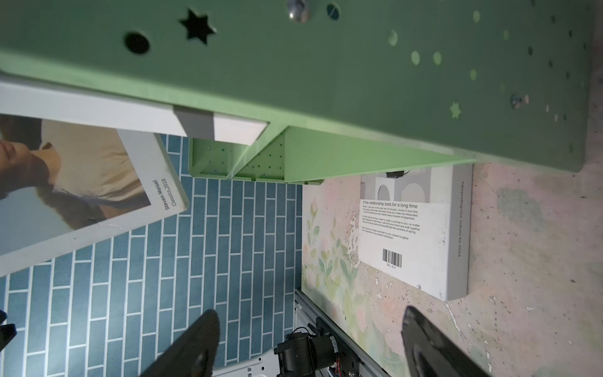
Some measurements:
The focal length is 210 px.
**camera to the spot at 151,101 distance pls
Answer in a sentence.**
The spot at 151,101 has a depth from the camera of 0.071 m.

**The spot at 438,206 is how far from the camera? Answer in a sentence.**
From where the picture was taken, the spot at 438,206 is about 0.265 m away.

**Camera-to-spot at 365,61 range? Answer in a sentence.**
The z-distance from the camera to the spot at 365,61 is 0.089 m.

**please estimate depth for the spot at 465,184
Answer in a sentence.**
The spot at 465,184 has a depth from the camera of 0.262 m.

